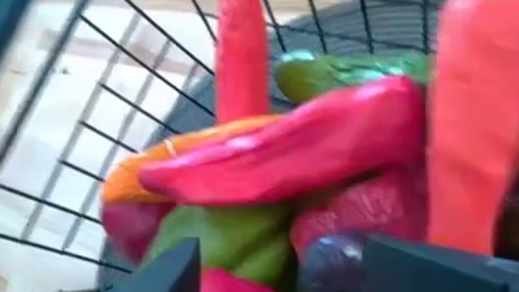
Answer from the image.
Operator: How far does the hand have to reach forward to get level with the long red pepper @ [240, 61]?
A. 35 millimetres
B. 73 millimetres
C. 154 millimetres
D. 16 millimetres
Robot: C
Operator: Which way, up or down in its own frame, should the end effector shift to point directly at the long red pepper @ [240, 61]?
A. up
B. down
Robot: A
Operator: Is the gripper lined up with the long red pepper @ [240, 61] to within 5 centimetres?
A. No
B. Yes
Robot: B
